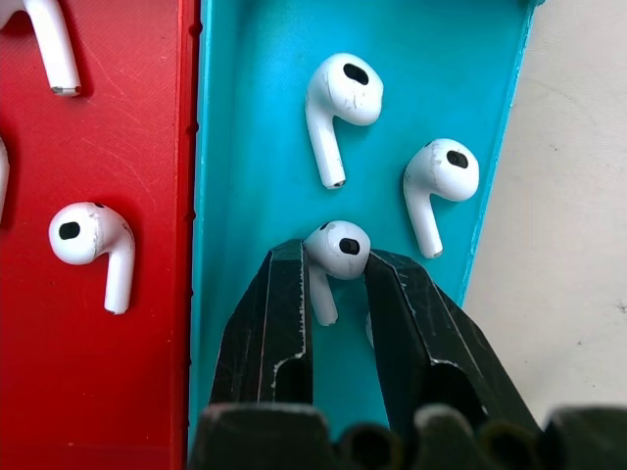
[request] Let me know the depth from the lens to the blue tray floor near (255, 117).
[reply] 92 mm from the camera.
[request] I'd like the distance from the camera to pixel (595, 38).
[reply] Around 101 mm.
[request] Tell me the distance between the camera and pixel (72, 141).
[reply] Estimated at 93 mm.
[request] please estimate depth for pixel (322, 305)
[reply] 104 mm, roughly.
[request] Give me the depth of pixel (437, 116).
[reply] It's about 97 mm away.
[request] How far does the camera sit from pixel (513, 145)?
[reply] Around 106 mm.
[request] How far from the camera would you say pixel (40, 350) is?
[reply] About 106 mm.
